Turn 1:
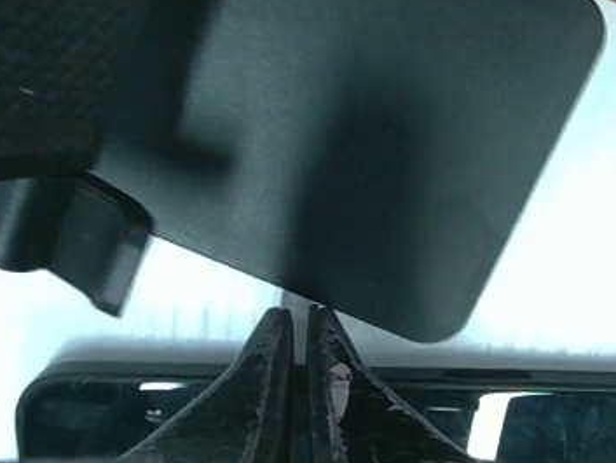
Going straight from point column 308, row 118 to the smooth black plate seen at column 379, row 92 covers 1.4 centimeters.
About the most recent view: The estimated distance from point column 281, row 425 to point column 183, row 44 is 7.1 centimeters.
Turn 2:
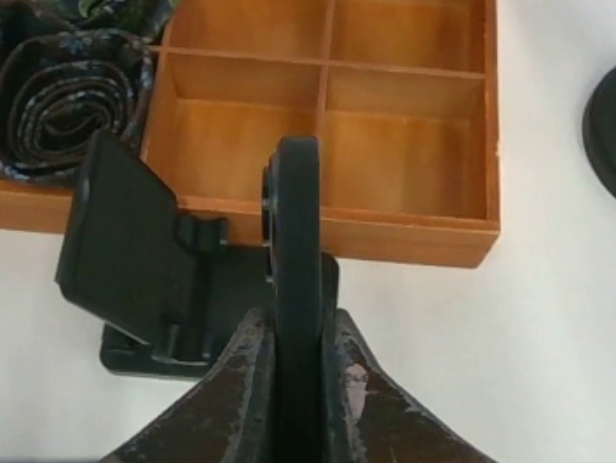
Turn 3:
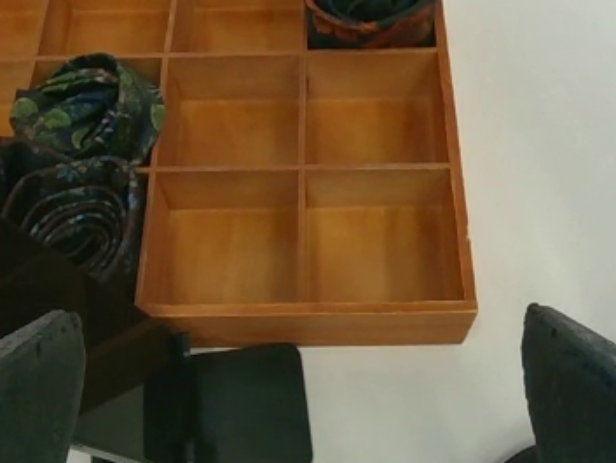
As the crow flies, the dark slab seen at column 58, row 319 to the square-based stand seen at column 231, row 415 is 27.4 centimeters.
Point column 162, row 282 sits 42.9 centimeters from the camera.
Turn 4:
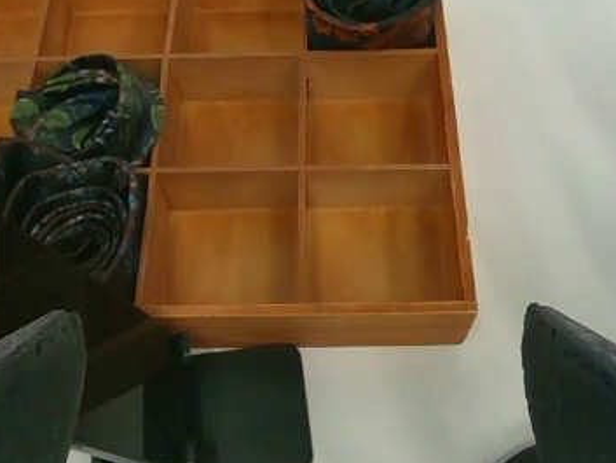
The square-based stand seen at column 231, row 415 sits 40.0 centimeters from the camera.
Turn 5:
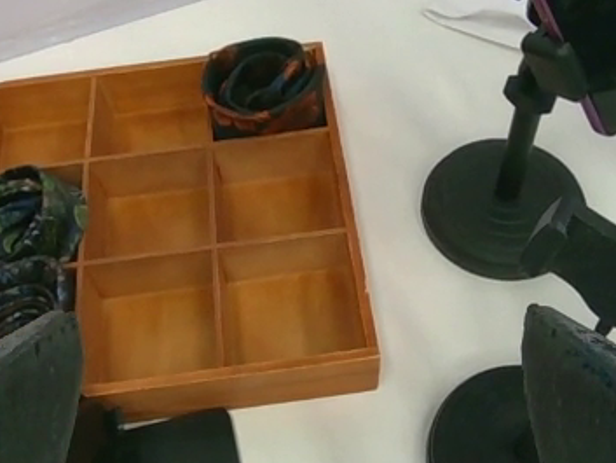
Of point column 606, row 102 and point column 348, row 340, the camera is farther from point column 348, row 340.
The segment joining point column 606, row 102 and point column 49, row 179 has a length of 32.7 centimeters.
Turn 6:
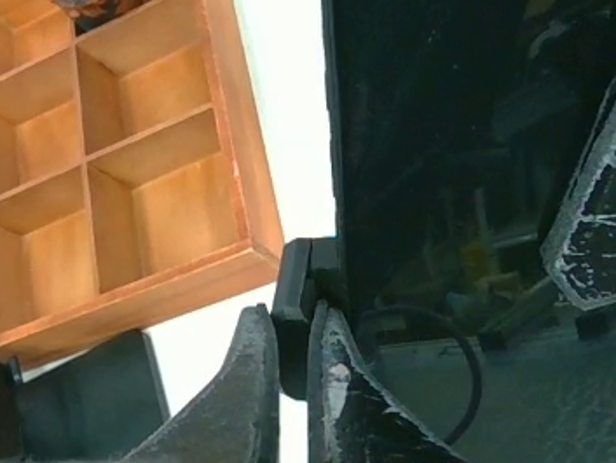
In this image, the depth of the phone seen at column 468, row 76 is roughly 11.8 centimeters.
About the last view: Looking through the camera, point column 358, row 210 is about 13.6 centimeters away.
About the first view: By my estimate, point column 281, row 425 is 9.8 centimeters from the camera.
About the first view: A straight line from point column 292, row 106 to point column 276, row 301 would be 4.1 centimeters long.
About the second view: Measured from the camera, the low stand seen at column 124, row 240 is 29.3 centimeters away.
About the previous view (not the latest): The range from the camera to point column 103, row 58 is 64.0 centimeters.
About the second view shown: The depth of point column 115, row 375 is 37.1 centimeters.
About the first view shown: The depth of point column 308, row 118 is 13.6 centimeters.
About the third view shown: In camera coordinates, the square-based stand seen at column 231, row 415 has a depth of 39.9 centimeters.
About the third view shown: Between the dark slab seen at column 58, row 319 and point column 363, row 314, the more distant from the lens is point column 363, row 314.
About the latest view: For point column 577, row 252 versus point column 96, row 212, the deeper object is point column 96, row 212.
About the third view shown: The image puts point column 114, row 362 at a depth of 31.5 centimeters.
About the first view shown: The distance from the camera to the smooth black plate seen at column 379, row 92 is 13.3 centimeters.
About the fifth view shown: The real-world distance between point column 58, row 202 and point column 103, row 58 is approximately 21.7 centimeters.
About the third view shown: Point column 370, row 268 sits 44.0 centimeters from the camera.
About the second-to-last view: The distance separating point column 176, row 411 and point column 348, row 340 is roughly 11.3 centimeters.
